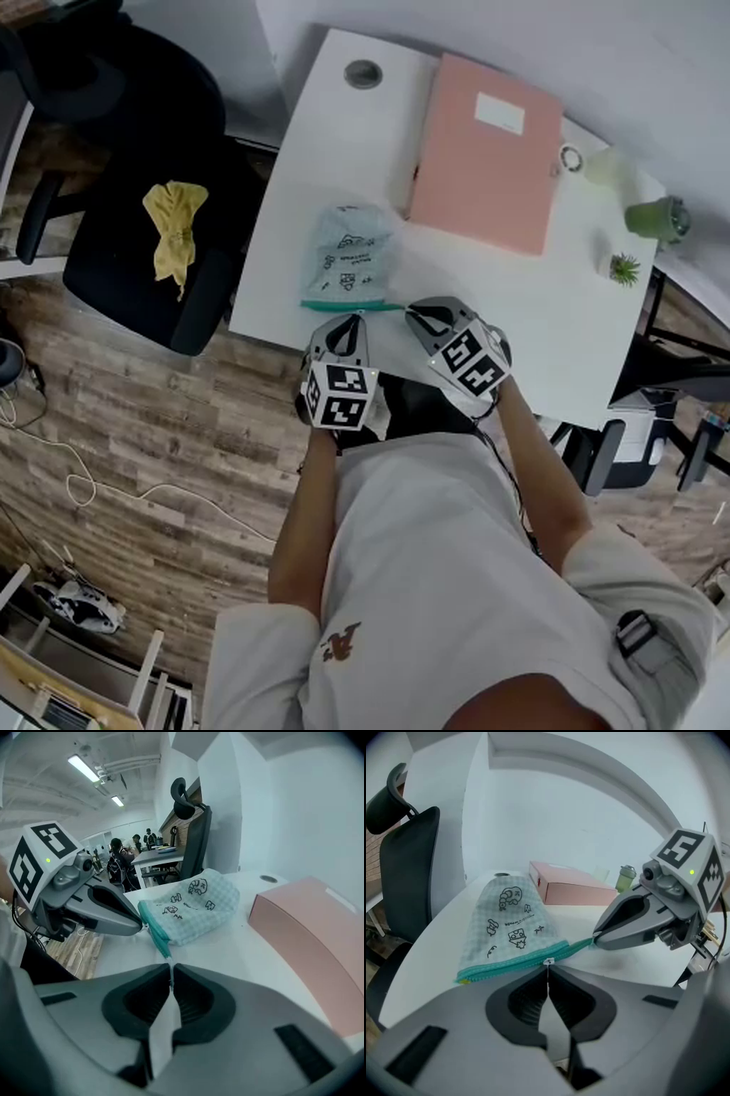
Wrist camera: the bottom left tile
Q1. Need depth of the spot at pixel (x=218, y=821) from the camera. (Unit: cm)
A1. That's 48.2 cm.

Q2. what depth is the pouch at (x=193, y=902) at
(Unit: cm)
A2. The pouch at (x=193, y=902) sits about 20.7 cm away.

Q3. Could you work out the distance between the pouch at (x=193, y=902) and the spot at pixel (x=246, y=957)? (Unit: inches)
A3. 5.1 in

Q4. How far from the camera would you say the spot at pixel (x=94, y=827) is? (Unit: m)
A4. Somewhere near 3.209 m.

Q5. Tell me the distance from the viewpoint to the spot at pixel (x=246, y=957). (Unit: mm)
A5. Estimated at 132 mm.

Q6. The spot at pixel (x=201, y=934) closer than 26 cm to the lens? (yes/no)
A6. yes

